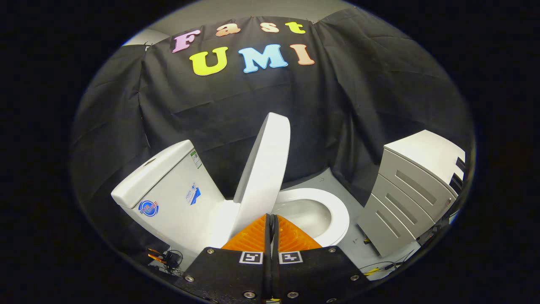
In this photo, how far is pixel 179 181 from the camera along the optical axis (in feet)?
1.022

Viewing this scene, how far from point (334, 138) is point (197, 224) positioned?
1.280m

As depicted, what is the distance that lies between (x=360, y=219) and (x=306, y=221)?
1.356 feet

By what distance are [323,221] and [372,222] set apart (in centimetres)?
34.8

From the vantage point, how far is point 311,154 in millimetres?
1253

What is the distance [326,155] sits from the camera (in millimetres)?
1321

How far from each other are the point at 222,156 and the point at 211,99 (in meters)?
0.532

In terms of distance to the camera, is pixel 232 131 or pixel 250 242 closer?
pixel 250 242

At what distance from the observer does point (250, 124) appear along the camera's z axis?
1.034 m

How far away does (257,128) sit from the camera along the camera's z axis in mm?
1053

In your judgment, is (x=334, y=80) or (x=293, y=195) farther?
(x=334, y=80)

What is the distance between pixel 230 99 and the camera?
937mm

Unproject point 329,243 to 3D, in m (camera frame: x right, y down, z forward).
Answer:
(0.151, 0.270, 0.287)

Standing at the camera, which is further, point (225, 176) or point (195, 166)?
point (225, 176)

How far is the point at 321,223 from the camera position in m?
0.423

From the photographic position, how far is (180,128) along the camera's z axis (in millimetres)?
889

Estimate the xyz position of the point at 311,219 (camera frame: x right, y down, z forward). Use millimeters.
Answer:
(143, 272, 471)

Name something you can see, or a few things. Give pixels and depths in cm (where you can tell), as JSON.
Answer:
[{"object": "grey drawer cabinet", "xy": [411, 190]}, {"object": "black cloth wall", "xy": [236, 101], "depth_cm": 95.4}, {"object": "toilet lid", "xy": [263, 169]}, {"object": "open white seat", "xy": [335, 211], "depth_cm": 39.4}, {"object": "grey floor", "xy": [313, 182], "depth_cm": 121.4}, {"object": "tank", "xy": [168, 185], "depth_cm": 26.4}]
